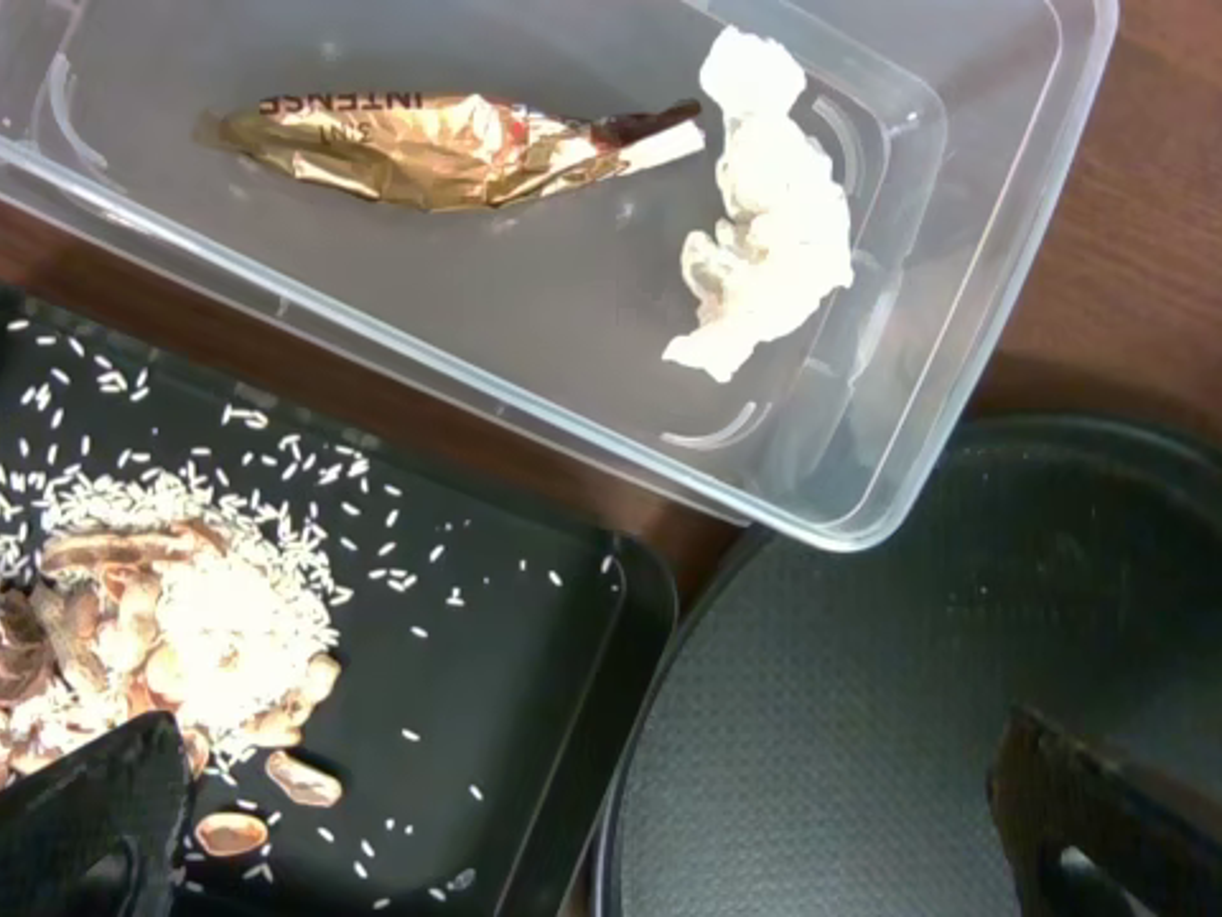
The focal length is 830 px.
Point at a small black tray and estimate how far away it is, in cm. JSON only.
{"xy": [520, 689], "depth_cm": 31.1}
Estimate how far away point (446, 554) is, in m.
0.31
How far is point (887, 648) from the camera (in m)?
0.34
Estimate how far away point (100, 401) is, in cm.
28.6
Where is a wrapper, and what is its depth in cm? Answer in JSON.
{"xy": [428, 151], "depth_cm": 27.8}
